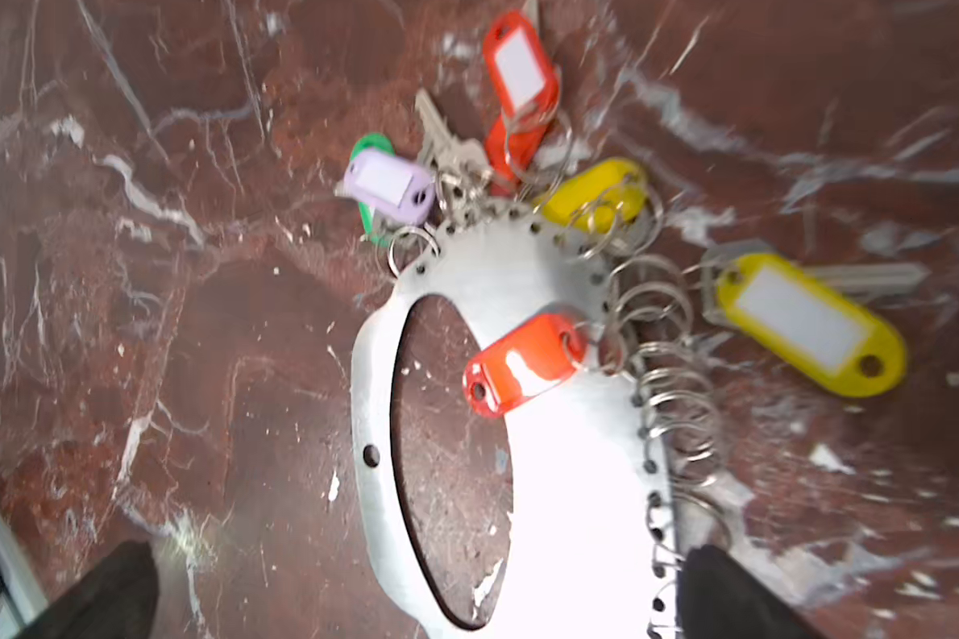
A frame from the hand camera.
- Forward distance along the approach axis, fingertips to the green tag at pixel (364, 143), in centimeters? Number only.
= 18.1
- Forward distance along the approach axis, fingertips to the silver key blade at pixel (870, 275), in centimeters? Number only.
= 7.1
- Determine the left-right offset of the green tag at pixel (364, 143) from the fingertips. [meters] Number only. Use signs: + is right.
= -0.017
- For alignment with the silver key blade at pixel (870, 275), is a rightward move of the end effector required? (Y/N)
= Y
